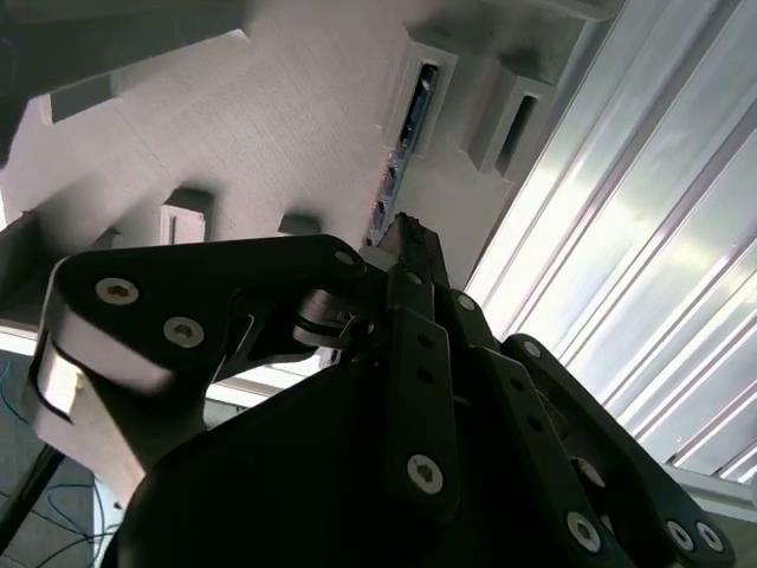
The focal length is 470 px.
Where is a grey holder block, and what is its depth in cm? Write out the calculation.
Pixel: (511, 123)
Endpoints: (495, 168), (526, 77)
Size in the image = sqrt((526 - 495)**2 + (168 - 77)**2) = 96 px
Real size ~ 3.5 cm
Distance = focal length * real size / size in the image = 470 * 3.5 / 96 = 17.1 cm
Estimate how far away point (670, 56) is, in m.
0.174
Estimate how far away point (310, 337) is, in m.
0.112
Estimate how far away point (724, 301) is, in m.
0.237
